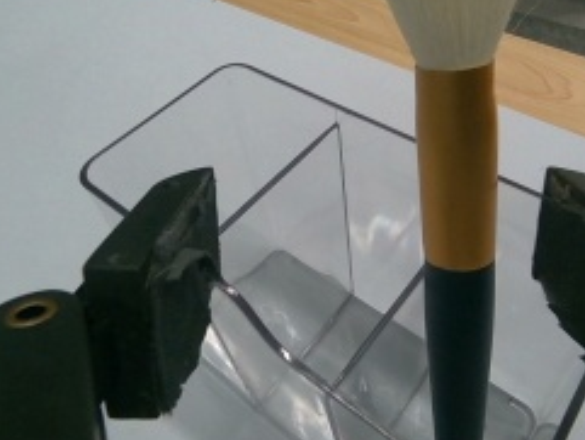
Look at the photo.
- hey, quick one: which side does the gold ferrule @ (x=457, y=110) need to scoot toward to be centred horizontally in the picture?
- Left.
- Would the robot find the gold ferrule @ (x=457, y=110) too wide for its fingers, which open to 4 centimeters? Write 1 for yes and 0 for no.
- 0
